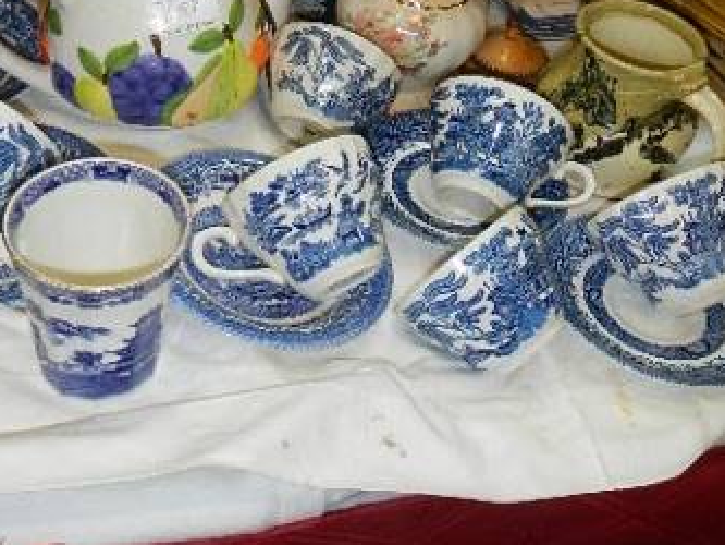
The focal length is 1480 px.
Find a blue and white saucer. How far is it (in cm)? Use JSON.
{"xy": [251, 295], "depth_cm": 87.0}
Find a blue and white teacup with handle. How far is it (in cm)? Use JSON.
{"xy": [85, 271], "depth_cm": 84.2}
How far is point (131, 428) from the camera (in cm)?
80.9
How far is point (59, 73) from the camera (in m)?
0.913
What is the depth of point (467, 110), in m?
0.912
